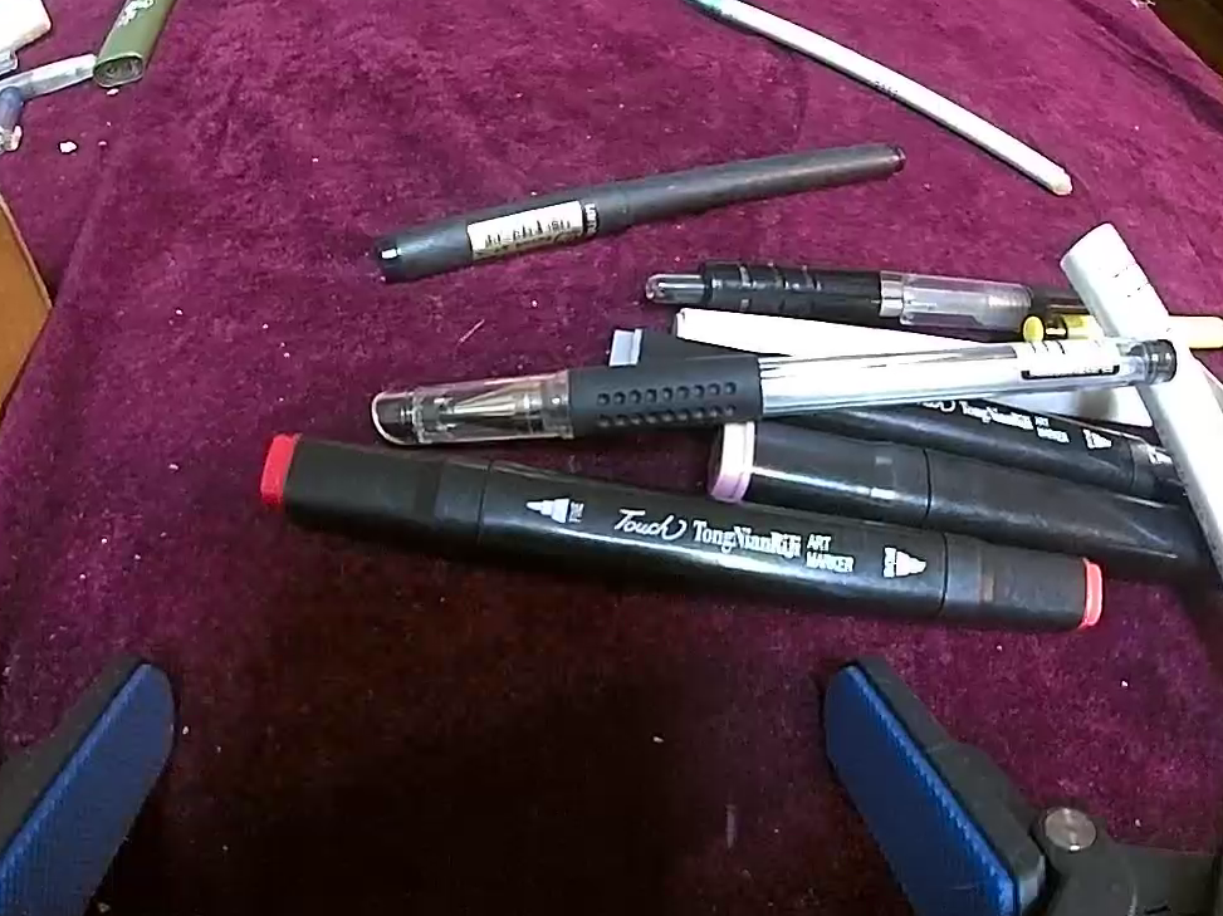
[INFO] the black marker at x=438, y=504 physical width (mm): 13
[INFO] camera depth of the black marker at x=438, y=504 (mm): 114
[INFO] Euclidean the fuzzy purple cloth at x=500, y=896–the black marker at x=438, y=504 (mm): 59
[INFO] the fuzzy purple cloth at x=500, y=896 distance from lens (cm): 9.6
